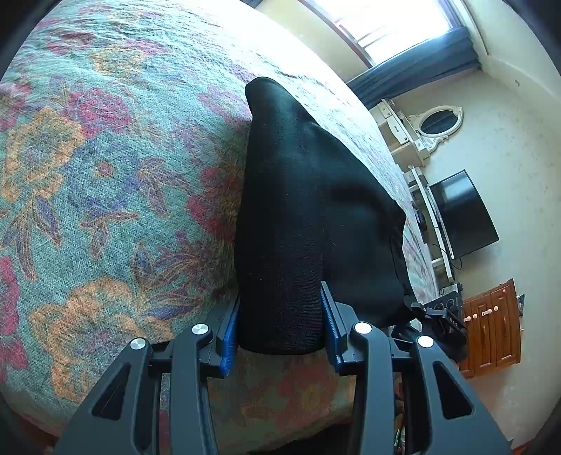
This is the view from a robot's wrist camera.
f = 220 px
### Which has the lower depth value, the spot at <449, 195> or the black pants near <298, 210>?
the black pants near <298, 210>

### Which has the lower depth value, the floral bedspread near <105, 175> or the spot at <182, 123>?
the floral bedspread near <105, 175>

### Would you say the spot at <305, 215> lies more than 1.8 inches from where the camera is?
yes

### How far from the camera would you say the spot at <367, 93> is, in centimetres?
234.9 centimetres

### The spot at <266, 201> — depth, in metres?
0.105 metres

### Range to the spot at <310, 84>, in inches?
18.8 inches

